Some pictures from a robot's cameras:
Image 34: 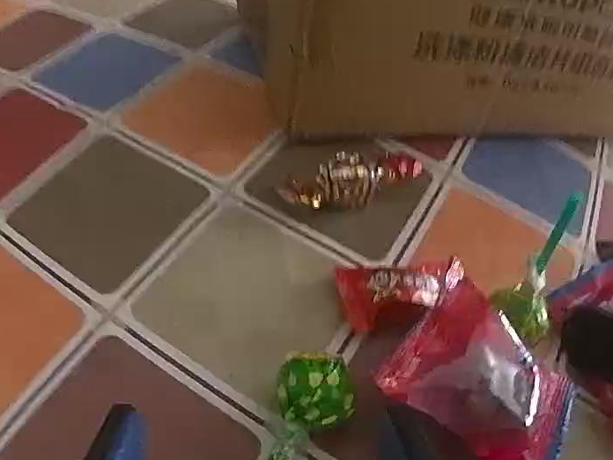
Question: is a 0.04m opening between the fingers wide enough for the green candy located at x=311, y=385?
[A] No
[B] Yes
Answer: B

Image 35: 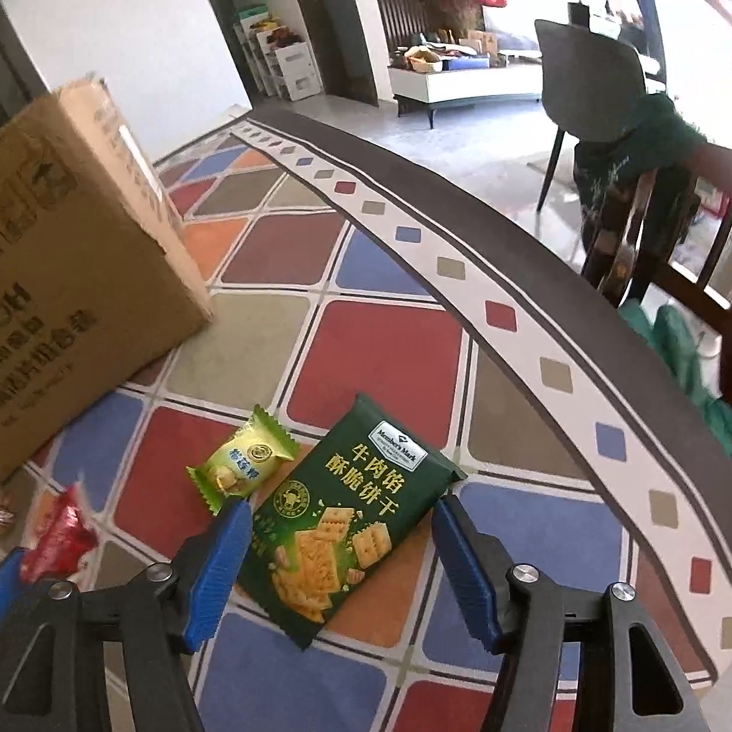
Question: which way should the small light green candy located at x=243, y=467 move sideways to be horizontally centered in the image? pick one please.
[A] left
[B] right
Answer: B

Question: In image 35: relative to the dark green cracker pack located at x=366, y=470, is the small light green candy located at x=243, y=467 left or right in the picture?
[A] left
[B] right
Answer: A

